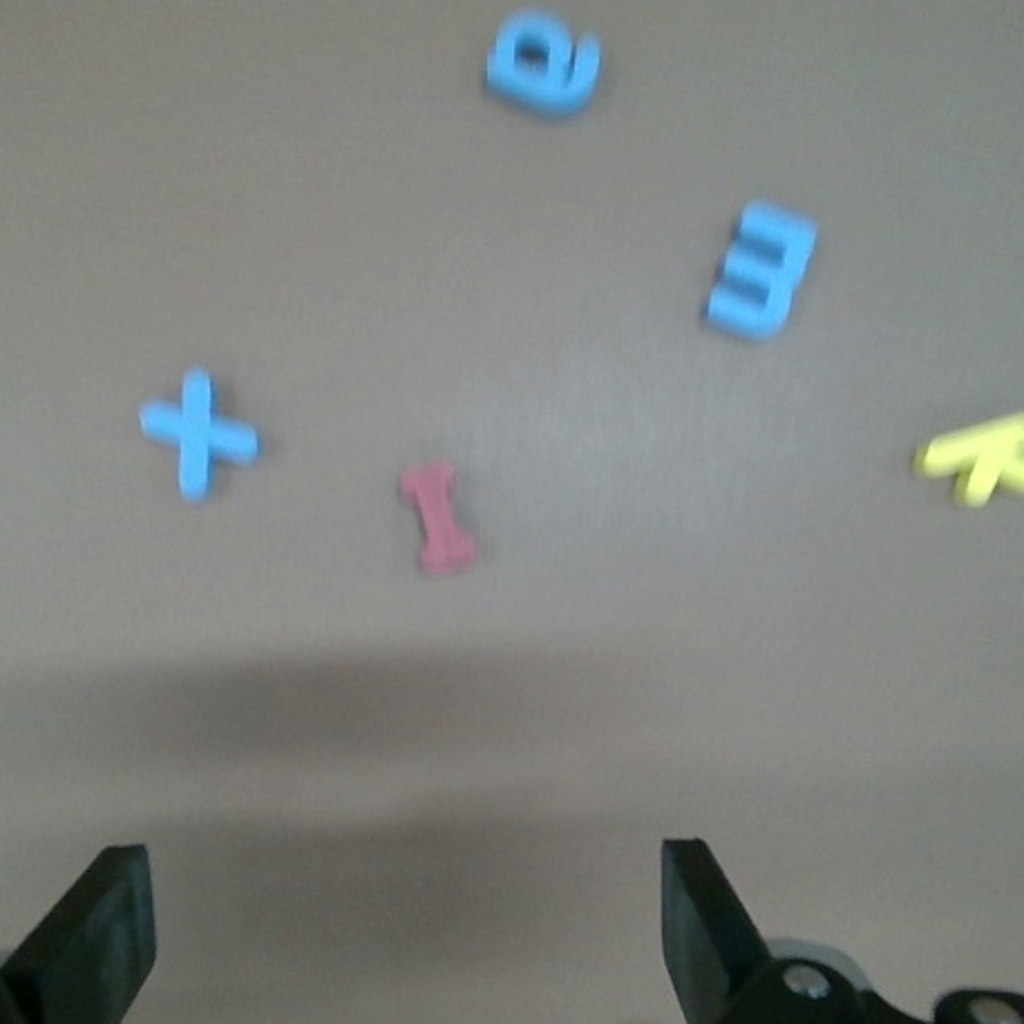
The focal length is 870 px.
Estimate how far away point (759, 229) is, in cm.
26.3
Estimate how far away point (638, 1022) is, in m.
0.268
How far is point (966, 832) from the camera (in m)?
0.269
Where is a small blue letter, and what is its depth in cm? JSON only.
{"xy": [537, 68], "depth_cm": 27.3}
